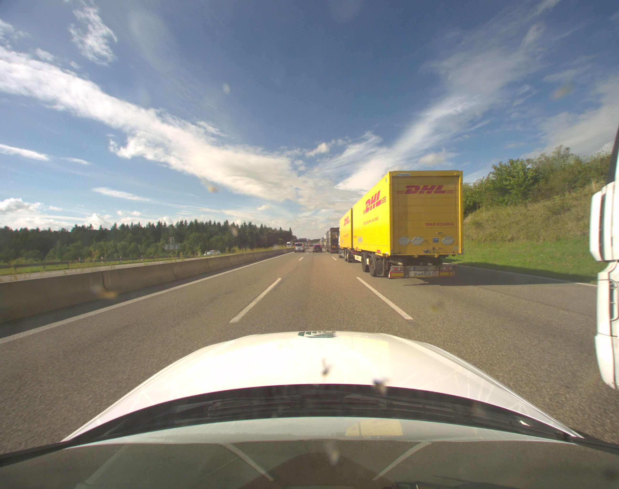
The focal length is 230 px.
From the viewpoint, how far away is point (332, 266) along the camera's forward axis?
15755mm

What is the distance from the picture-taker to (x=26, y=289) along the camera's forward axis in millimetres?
5359

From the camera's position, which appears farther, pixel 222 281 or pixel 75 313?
pixel 222 281

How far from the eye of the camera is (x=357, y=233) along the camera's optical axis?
14.3m

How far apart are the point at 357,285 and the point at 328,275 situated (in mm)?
3139

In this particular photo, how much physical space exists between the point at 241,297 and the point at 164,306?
6.17ft

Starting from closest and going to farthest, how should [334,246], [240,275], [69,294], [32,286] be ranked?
[32,286], [69,294], [240,275], [334,246]

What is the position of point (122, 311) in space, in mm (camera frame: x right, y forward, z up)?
(-4459, 5410, -1571)

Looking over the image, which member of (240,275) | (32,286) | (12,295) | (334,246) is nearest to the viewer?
(12,295)

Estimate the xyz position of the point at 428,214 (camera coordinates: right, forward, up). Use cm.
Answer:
(398, 805, 99)

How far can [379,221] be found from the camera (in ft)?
30.0

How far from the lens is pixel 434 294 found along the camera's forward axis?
6843 millimetres

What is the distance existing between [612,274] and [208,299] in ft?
24.2

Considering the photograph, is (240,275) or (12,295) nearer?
(12,295)

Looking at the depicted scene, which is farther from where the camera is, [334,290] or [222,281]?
[222,281]

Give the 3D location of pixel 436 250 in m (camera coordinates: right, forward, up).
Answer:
(4.27, 8.05, -0.25)

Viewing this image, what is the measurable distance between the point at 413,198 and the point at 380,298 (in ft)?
12.5

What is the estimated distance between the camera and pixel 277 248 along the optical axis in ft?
135

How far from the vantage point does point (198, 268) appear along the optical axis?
1310 cm

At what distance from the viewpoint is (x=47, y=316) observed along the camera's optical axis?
16.5ft

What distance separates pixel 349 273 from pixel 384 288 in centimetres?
408

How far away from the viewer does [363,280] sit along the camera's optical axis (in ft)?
31.1

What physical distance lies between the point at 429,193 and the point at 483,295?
11.7 feet
